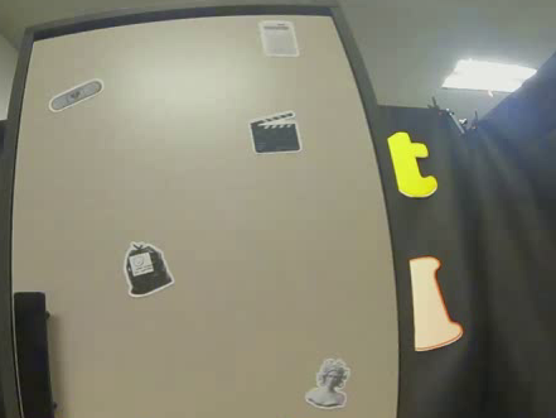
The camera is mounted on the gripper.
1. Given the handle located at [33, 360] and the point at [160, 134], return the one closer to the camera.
The handle located at [33, 360].
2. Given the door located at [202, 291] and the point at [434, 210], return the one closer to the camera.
The door located at [202, 291].
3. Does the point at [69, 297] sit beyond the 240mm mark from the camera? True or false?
True.
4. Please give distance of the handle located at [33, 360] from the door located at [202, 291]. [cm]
16.8cm.
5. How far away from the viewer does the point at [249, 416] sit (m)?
0.318m.
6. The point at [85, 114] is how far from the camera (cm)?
37.1cm.
